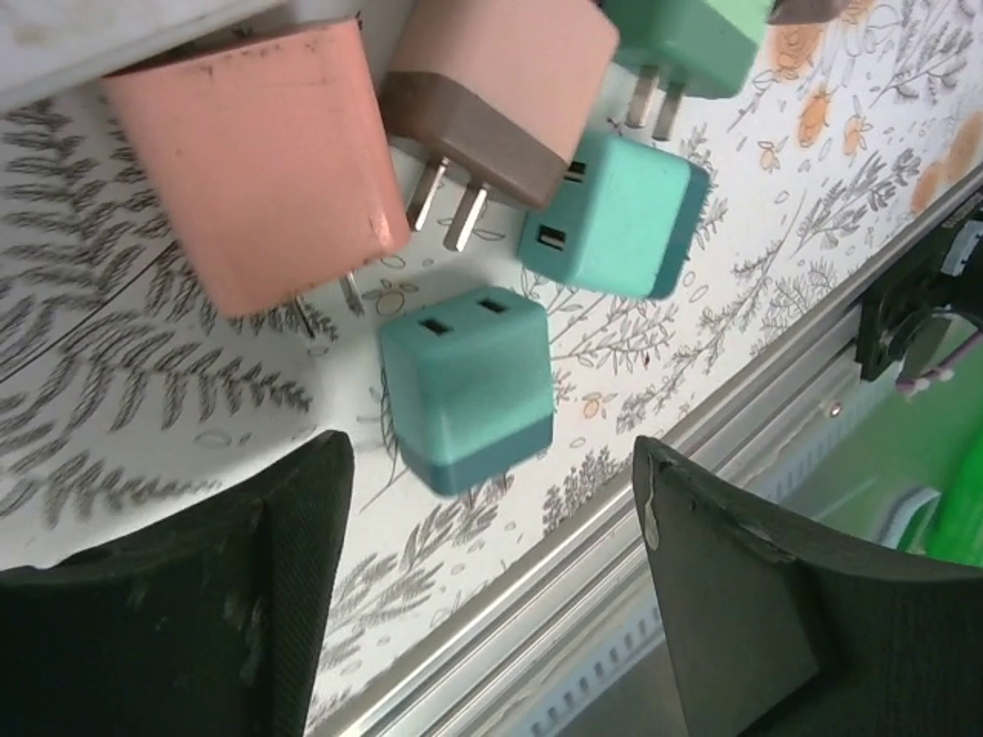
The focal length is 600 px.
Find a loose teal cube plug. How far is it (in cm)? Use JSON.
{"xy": [466, 384], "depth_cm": 15.0}
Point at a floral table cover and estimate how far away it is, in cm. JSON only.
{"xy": [139, 384], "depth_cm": 12.8}
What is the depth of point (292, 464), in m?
0.12
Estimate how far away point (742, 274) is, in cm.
25.1
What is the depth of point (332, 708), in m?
0.21
